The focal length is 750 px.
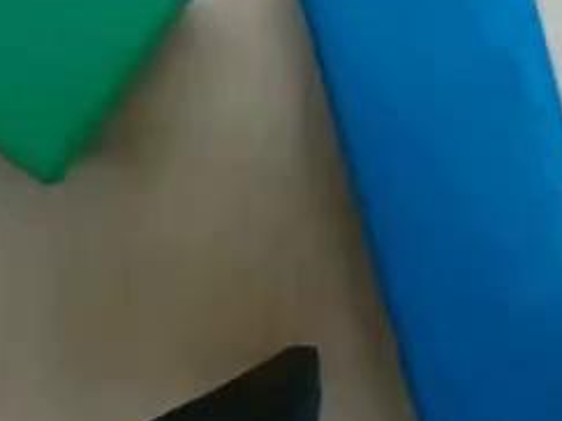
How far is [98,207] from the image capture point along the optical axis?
118 mm

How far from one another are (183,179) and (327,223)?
0.072 feet

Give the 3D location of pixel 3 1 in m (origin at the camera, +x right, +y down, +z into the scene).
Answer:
(-0.032, -0.025, 0.099)

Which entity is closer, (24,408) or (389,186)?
(389,186)

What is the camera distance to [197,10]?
0.12 metres

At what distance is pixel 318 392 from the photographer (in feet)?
0.33

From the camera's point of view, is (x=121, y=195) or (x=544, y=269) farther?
(x=121, y=195)

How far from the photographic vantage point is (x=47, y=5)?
3.87 inches

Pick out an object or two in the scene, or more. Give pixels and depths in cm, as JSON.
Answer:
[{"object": "long blue block", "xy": [470, 218], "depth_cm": 9.3}]

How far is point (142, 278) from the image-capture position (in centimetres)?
11.8

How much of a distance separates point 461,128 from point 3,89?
56 mm

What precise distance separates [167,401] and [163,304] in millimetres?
15

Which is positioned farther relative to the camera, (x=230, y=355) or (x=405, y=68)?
(x=230, y=355)

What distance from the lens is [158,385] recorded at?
118 mm

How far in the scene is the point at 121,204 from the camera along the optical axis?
11.8 cm

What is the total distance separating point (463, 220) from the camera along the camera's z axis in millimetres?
93

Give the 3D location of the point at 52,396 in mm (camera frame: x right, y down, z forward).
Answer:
(-33, 28, 120)

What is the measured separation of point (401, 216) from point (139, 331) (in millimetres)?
46
